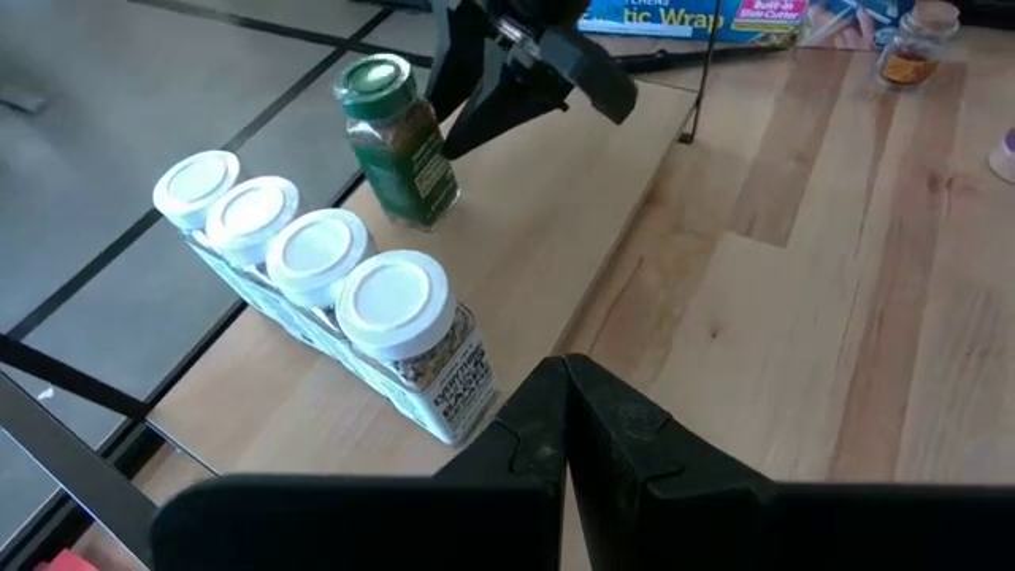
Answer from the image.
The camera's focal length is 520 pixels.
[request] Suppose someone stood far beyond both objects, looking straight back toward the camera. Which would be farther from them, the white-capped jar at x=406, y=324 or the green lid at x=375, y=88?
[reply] the white-capped jar
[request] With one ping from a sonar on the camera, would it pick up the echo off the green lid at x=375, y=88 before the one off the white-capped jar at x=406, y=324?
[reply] no
